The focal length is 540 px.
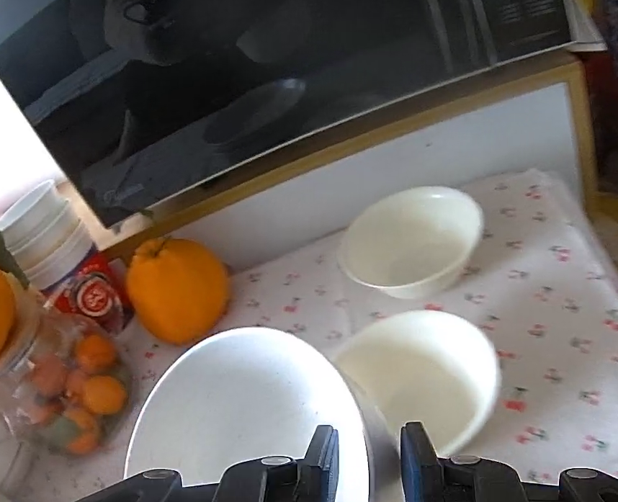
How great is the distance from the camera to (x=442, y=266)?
0.431 metres

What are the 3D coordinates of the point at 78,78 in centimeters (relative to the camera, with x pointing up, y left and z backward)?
(14.2, 18.8, -39.3)

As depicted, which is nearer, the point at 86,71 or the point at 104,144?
the point at 86,71

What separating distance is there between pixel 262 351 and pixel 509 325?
236mm

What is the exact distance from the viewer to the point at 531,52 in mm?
389

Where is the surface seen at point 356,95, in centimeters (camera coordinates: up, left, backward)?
(12.4, -3.6, -41.6)

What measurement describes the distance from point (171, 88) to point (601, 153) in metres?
0.638

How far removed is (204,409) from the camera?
0.635 feet

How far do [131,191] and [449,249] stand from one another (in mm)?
278

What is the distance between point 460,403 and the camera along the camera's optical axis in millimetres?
329

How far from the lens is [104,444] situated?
1.444ft

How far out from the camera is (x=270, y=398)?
18.8 cm

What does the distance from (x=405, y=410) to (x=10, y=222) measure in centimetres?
38.7

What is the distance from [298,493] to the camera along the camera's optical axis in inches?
3.63

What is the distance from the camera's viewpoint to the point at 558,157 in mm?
500

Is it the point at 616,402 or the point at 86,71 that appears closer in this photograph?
the point at 616,402

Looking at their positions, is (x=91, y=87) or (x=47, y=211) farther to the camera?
(x=47, y=211)
